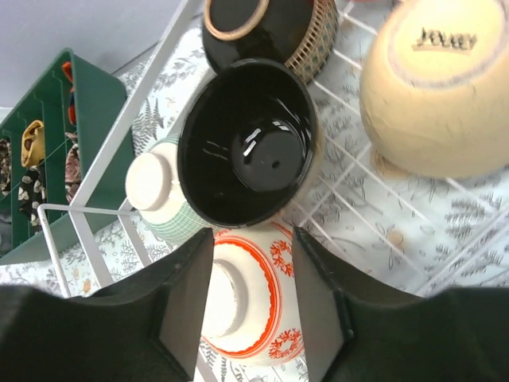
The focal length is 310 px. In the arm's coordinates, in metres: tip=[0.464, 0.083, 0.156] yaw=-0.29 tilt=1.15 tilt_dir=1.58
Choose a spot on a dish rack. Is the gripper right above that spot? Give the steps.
Dish rack: at (442, 243)
Going straight down, the gripper lands at: (344, 243)
Offset right in the picture ≈ 0.071 m
Offset up in the picture ≈ -0.001 m
Picture right, in the arm's axes = (cos(yaw), sin(yaw)) = (cos(-0.29), sin(-0.29)) = (0.958, -0.286)
Picture up, in the arm's axes = (-sin(yaw), cos(yaw)) = (0.286, 0.958)
Move = offset right * picture right + offset up * picture up = 0.071 * (0.958, -0.286) + (-0.001) * (0.286, 0.958) = (0.068, -0.021) m
Target = tip + move = (0.464, 0.083) + (0.068, -0.021) = (0.532, 0.062) m
Distance to move = sqrt(0.068^2 + (-0.021)^2) = 0.071 m
Lined up (within 0.02 m)? 0.071 >= 0.02, so no
